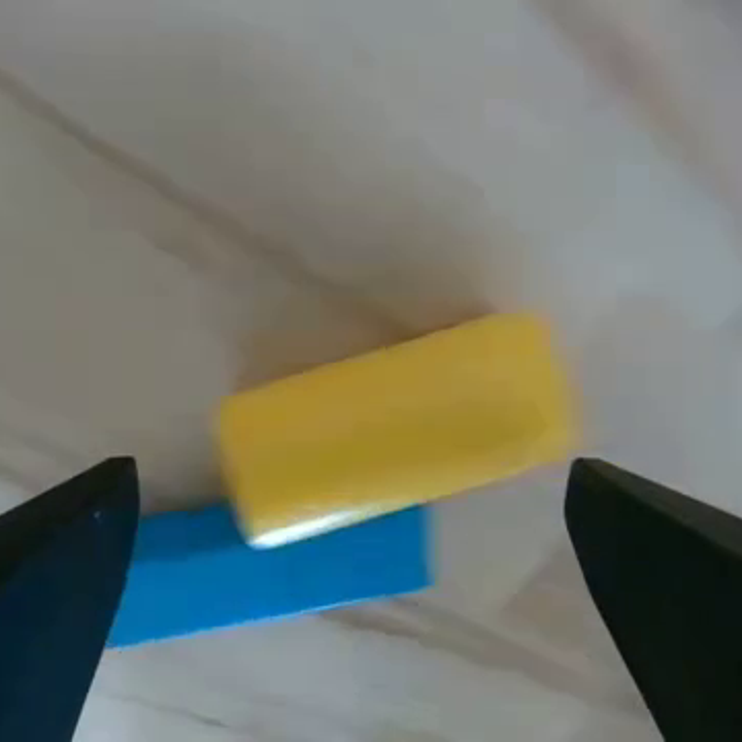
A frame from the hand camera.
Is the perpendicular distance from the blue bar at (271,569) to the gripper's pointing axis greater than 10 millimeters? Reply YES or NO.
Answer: YES
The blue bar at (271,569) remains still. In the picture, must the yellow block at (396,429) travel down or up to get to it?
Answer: down
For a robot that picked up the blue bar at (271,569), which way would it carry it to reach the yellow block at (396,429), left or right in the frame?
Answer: right
